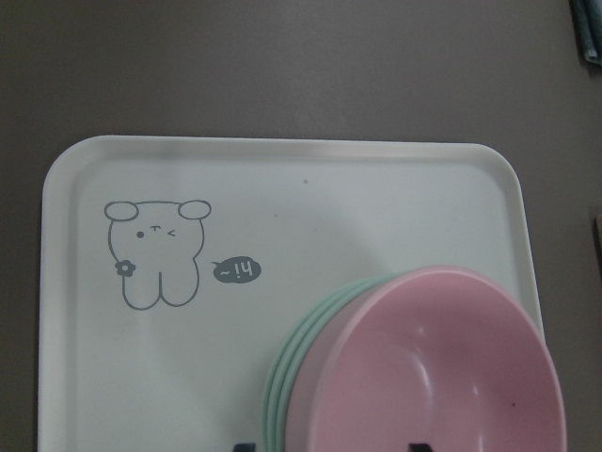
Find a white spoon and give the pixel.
I don't see any white spoon in this image.
Determine whether the point at <307, 119> is positioned at a distance of less than 0.5 m from the camera. Write 1 for yes and 0 for no.
1
Estimate the camera's range to the green bowls near <287, 366>. (in m) No need to be exact. Tell me briefly.
Depth: 0.23 m.
Calculate the distance from the point at <12, 161> to the point at <577, 265>. (in m) No need to be exact. Tell me briefly.
approx 0.38 m
Do you have the pink bowl in sight? Write 1 for yes and 0 for no.
1
